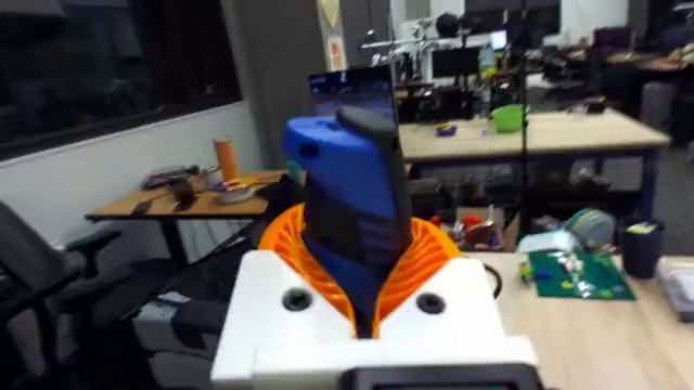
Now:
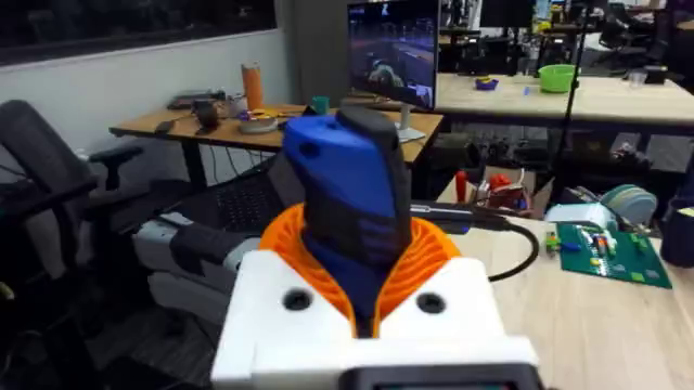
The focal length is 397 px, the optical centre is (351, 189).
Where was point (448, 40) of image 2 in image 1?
[405, 93]
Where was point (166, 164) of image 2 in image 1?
[145, 245]
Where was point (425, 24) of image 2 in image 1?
[381, 87]
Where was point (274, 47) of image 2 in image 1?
[243, 118]
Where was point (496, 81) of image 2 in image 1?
[455, 127]
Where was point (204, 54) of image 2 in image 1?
[175, 133]
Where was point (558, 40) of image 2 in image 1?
[505, 84]
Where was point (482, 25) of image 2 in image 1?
[434, 76]
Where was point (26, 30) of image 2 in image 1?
out of view
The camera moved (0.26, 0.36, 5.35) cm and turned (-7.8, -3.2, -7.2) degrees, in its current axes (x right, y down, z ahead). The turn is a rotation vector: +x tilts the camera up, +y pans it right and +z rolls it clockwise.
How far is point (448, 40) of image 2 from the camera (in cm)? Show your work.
Same point in image 1: (405, 93)
Lens distortion: small
Without the rotation = (405, 93) rotated by (7.8, 3.2, 7.2) degrees = (446, 42)
Shift in x = 446 − 448 = -2 px, too small to triangulate
Depth ≈ 360.7 cm
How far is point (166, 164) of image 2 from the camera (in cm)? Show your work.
Same point in image 1: (145, 245)
Lens distortion: small
Without the rotation = (145, 245) rotated by (7.8, 3.2, 7.2) degrees = (172, 166)
Shift in x = 172 − 166 = 6 px, too small to triangulate
Depth ≈ 252.0 cm
